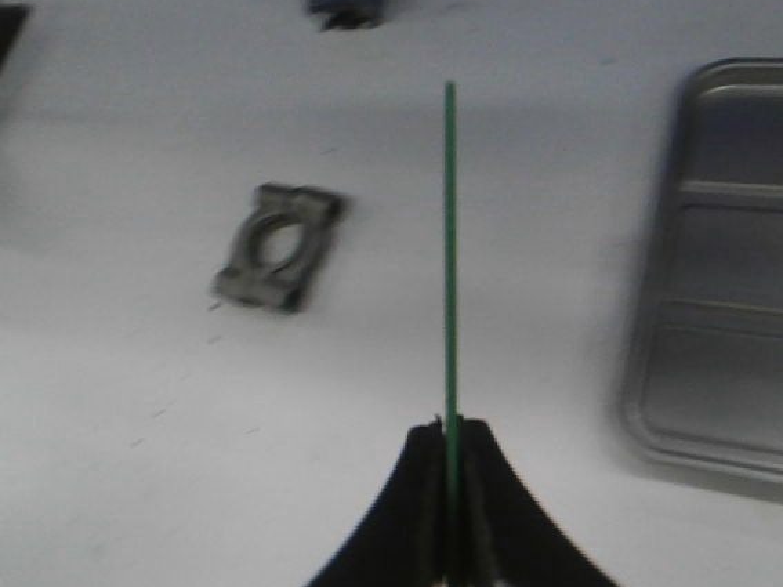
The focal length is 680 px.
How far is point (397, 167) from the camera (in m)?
0.30
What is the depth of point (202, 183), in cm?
33.2
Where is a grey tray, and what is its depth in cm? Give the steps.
Pixel: (756, 373)
Opposite edges: (754, 61), (754, 474)
Size in the image = 474 - 61 = 413 px
Physical size: about 14.9 cm
Distance from the camera = focal length * physical size / size in the image = 680 * 14.9 / 413 = 24.5 cm
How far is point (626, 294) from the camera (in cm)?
25.0
